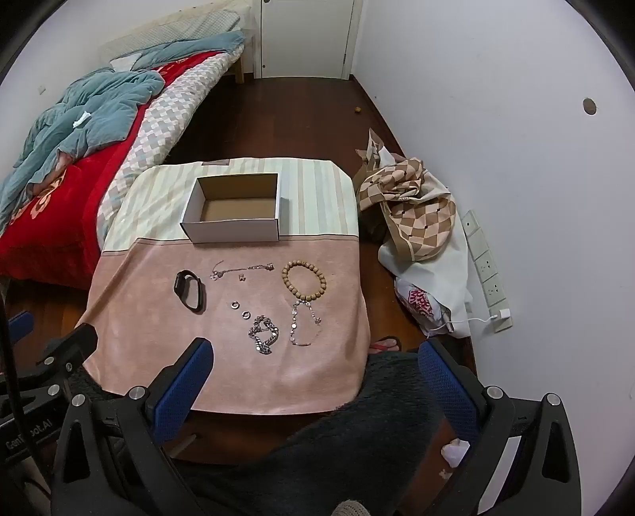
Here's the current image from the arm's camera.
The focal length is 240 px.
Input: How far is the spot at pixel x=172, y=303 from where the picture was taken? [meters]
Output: 0.39 m.
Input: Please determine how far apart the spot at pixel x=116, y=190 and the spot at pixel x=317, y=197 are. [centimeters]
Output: 54 cm.
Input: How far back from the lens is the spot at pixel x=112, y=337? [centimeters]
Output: 34 cm.
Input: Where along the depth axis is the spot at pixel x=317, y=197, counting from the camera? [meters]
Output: 0.52 m.
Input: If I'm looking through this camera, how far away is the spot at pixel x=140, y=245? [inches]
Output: 16 in.
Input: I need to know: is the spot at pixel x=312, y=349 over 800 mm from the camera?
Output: No.
